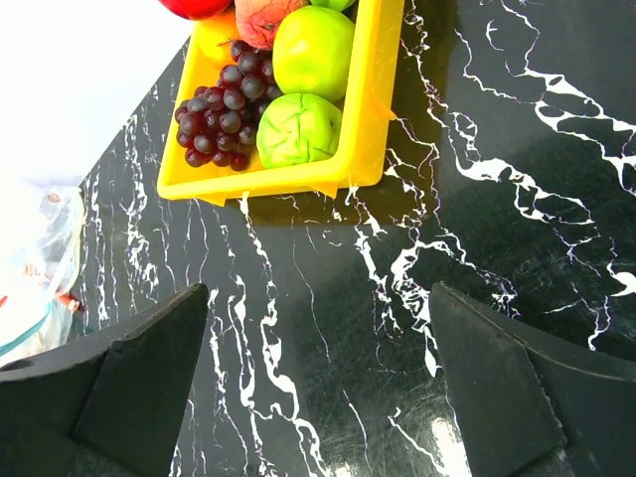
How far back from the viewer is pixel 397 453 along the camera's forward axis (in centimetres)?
24.5

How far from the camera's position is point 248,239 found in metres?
0.384

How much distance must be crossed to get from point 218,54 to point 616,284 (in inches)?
15.12

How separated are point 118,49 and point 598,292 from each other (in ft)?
2.165

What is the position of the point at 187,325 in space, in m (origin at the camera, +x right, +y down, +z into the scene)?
(-0.044, 0.027, 0.127)

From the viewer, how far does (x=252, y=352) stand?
34.7cm

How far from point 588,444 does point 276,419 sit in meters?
0.285

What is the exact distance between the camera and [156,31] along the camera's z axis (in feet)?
1.862

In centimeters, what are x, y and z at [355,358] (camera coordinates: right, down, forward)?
(2.4, 8.3, 28.0)

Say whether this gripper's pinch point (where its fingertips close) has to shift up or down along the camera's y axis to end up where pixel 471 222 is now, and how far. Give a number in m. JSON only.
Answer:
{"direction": "up", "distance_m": 0.033}

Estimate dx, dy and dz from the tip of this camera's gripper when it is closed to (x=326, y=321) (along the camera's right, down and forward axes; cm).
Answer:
(0.5, 4.2, 15.4)

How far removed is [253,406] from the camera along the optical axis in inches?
13.08

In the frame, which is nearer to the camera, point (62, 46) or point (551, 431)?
point (551, 431)

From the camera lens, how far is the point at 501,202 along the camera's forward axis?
238 millimetres

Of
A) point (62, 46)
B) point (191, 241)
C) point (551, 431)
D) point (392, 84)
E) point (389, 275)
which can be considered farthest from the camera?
point (62, 46)

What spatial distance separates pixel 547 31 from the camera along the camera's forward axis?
24.2 cm

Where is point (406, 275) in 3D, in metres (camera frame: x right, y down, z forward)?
(0.058, 0.023, 0.268)

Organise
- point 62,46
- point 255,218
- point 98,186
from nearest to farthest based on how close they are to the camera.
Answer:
1. point 255,218
2. point 62,46
3. point 98,186

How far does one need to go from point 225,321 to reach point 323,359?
128 millimetres

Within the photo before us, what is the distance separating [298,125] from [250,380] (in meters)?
0.219

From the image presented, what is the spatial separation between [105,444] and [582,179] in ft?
0.798

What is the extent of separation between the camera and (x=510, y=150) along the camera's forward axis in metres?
0.241

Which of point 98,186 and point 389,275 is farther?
point 98,186

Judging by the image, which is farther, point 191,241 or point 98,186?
point 98,186

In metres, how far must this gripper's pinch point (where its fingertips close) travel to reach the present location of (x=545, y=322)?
0.139

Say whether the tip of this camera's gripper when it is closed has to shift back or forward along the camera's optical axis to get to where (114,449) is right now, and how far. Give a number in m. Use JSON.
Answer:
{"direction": "back", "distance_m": 0.066}

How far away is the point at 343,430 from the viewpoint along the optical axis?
273 mm
